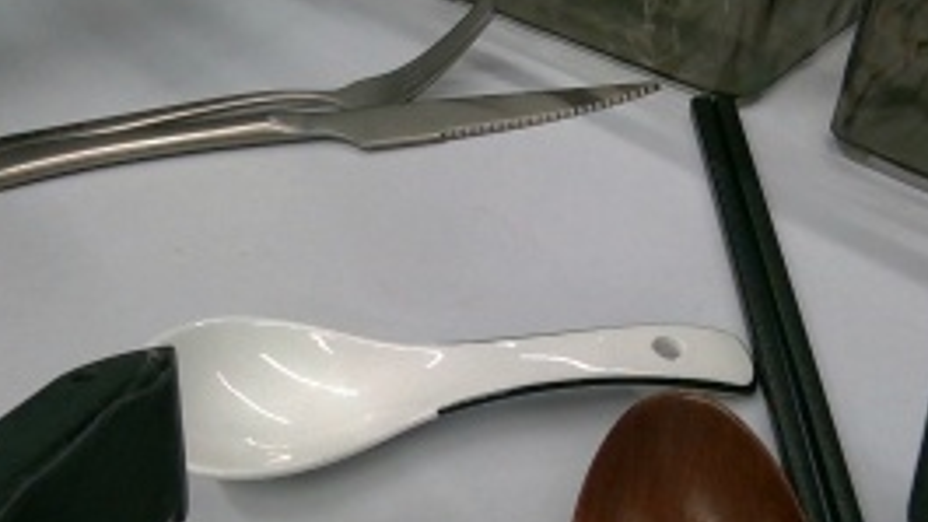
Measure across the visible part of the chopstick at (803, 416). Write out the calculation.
Real span ≈ 1.1 cm
Endpoints: (775, 424), (829, 409)
Span in the image = √((829 − 775)² + (424 − 409)²) = 56 px
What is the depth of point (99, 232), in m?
0.237
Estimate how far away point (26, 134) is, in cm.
28.0
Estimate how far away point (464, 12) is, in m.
0.299
